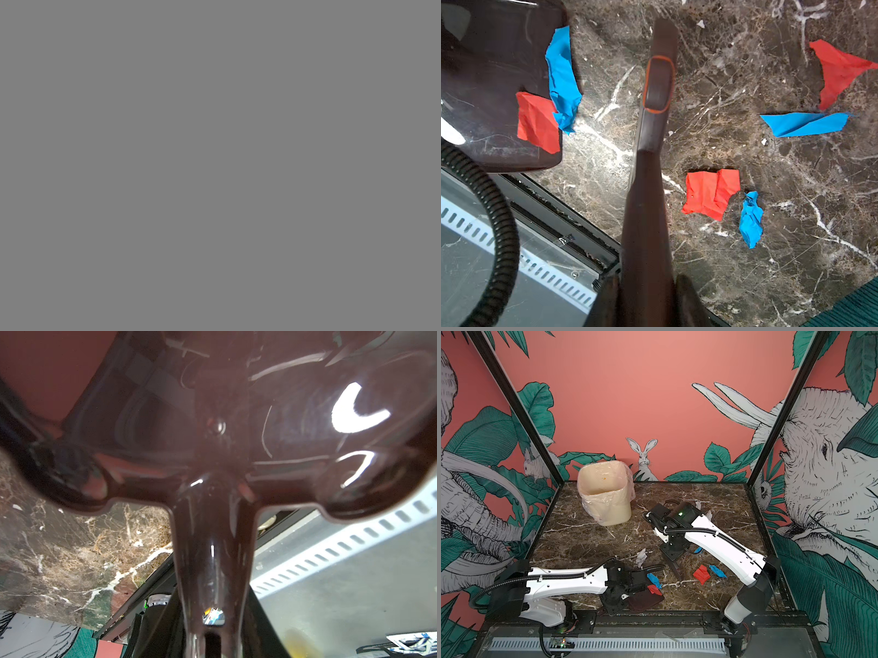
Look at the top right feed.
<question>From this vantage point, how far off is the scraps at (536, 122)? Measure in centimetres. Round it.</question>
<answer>It's about 28 centimetres away.</answer>
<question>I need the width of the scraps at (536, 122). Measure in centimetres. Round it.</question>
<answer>4 centimetres or so.</answer>
